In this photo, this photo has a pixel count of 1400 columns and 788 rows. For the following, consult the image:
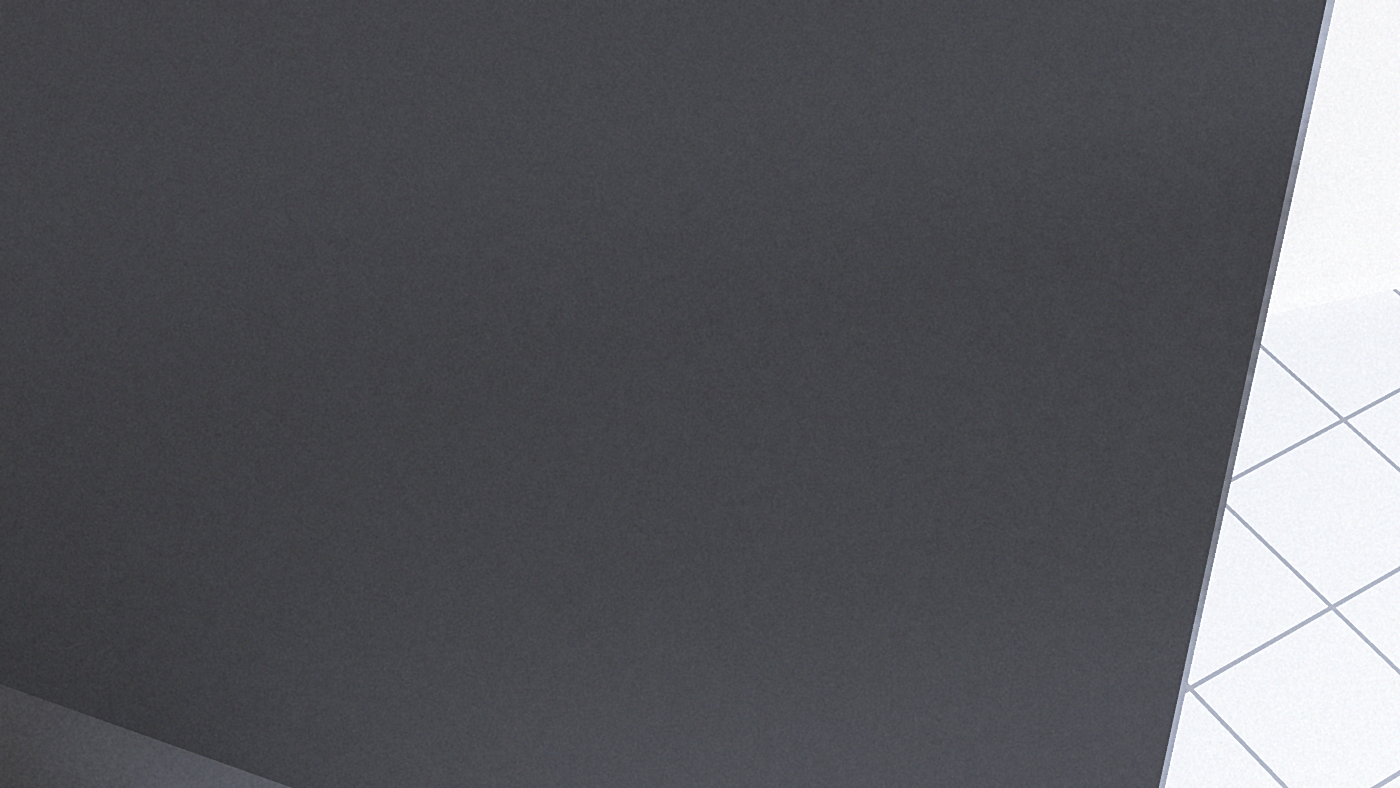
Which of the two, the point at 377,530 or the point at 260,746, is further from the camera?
the point at 260,746

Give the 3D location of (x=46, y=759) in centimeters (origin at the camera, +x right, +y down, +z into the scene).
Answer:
(-13.5, 7.5, 52.4)

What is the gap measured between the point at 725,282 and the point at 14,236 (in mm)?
107

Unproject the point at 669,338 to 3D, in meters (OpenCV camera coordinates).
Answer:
(-0.004, -0.007, 0.303)

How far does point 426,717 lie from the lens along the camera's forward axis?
385 millimetres

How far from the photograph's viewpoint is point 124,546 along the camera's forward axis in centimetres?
38.5

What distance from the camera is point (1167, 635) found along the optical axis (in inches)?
11.99

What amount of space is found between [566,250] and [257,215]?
0.044m

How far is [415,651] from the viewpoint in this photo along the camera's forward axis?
14.69 inches

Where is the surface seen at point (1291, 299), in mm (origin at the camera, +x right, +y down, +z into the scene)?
(145, -23, 621)

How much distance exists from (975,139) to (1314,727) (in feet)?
1.017

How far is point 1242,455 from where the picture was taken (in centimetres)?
59.2

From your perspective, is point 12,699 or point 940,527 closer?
point 940,527

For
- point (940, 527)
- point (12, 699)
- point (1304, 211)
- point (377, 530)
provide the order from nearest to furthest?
point (940, 527) → point (377, 530) → point (12, 699) → point (1304, 211)

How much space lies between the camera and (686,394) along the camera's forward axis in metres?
0.308

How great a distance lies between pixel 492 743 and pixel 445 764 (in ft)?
0.044

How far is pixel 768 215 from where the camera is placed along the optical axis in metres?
0.282

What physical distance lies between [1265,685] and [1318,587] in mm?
31

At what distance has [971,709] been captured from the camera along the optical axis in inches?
12.99

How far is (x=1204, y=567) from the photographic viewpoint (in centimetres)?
29.4

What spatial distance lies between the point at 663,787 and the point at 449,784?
42mm

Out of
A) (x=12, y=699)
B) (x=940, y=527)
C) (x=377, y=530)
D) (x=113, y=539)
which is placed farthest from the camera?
(x=12, y=699)
